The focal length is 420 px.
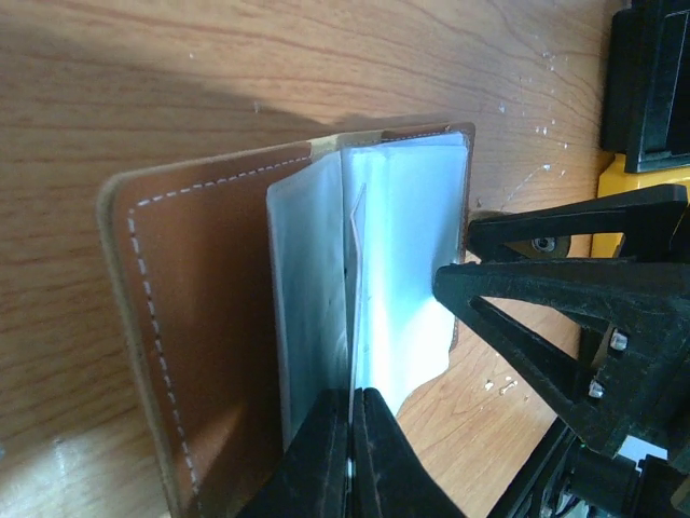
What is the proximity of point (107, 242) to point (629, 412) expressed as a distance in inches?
5.71

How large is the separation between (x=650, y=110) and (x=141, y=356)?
0.350 metres

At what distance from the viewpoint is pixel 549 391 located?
143 millimetres

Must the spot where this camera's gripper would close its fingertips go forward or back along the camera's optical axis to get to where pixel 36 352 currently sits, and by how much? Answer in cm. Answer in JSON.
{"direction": "back", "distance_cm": 1.8}

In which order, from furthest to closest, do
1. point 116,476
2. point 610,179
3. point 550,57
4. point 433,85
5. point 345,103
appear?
point 610,179 > point 550,57 > point 433,85 > point 345,103 > point 116,476

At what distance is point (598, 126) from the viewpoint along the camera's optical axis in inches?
12.89

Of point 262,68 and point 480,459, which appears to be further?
point 480,459

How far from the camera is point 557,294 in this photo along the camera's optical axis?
0.127 m

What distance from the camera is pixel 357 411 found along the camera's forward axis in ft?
0.269

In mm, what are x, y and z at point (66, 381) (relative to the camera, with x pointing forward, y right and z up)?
(82, -54, -24)

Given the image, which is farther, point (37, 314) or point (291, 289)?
point (291, 289)

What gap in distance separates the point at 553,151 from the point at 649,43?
0.102 meters

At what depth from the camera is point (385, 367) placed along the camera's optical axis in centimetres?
14.4

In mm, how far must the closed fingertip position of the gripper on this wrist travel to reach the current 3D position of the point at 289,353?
19

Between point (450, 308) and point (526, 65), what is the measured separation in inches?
5.33

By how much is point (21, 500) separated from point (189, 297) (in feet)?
0.161

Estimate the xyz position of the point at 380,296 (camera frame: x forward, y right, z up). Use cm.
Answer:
(13.3, 1.2, -1.1)

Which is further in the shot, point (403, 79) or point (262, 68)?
point (403, 79)

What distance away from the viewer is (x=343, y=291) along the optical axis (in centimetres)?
11.3

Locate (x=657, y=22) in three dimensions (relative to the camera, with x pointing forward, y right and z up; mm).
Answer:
(267, 201, 152)

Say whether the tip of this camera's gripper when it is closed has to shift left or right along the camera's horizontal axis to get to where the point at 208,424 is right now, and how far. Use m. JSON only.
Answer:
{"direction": "left", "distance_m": 0.033}

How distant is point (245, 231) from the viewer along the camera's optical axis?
0.098m

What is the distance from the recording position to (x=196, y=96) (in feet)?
0.297

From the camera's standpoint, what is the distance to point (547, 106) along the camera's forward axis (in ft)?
0.787

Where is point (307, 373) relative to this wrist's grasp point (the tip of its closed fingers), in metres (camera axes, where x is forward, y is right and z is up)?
(0.008, -0.010, 0.007)

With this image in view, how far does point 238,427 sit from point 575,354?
1.407 feet

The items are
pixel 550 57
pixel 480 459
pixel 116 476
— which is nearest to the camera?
pixel 116 476
